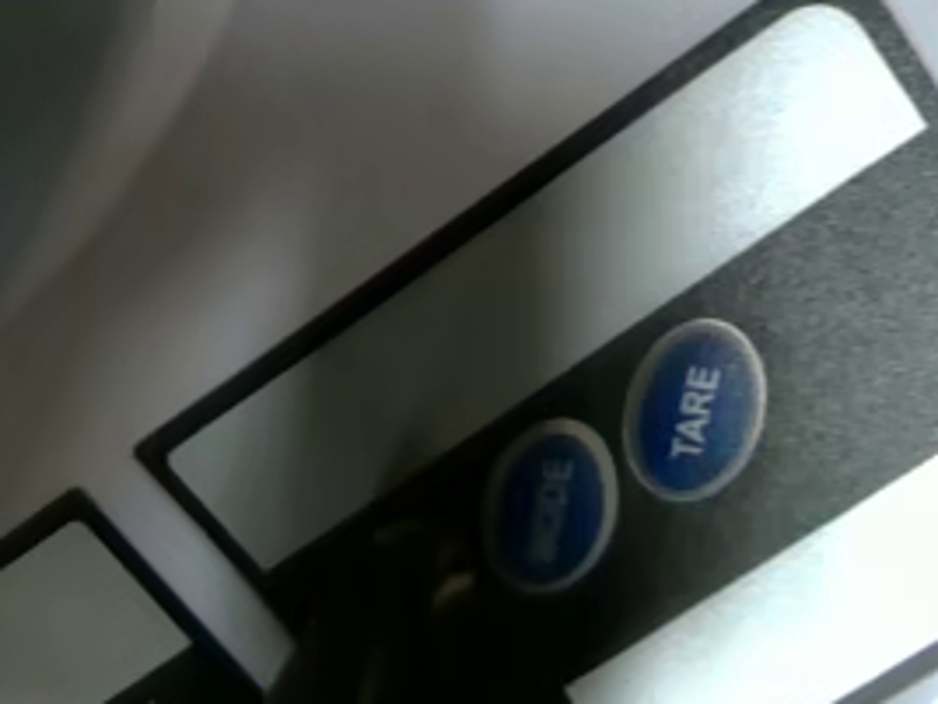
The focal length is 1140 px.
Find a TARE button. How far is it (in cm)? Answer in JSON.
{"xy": [698, 383], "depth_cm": 9.1}
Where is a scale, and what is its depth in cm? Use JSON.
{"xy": [596, 271], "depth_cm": 8.9}
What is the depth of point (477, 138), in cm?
8.7
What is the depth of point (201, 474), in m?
0.094
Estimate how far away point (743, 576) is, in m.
0.095
